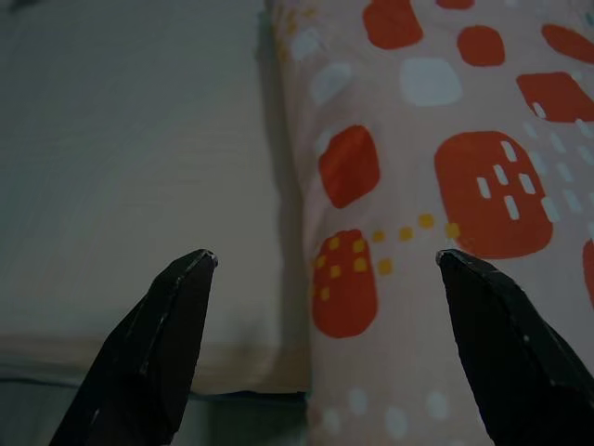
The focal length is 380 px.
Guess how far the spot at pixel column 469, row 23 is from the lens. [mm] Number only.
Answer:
326
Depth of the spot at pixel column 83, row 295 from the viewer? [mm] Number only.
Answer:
360
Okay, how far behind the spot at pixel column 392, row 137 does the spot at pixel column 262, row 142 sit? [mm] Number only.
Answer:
179
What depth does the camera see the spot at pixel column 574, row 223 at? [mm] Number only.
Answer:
223
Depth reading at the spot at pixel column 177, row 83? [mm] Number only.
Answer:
513
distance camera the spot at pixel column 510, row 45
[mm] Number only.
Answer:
312
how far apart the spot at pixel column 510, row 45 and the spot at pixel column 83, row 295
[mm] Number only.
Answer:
441
